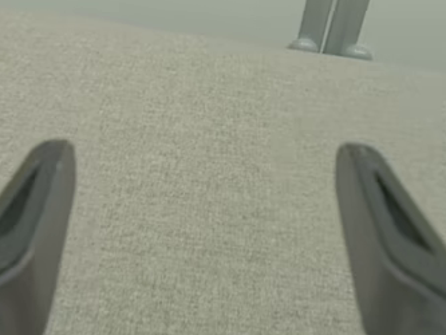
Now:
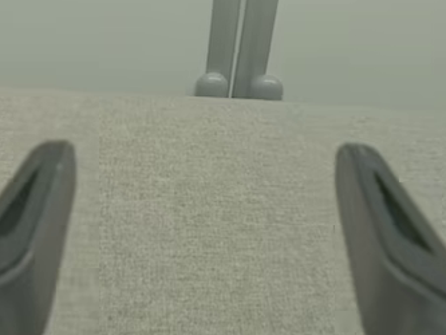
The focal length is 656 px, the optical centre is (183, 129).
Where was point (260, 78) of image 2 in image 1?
[350, 49]
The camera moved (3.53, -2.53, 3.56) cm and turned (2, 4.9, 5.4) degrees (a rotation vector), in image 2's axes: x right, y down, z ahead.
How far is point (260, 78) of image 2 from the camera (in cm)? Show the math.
In image 1: (350, 49)
Lens distortion: small
Without the rotation = (350, 49) rotated by (-2, -4.9, -5.4) degrees = (284, 61)
Disparity in x = 284 - 260 = 24 px
Pixels from centre = 284 - 183 = 101 px
Depth = (focal length · move right - pixels from centre · move ahead) / disparity = (656 · 3.53 - 101 · 3.56) / 24 = (2315.68 - 359.56) / 24 = 1956.12 / 24 = 81.5 cm
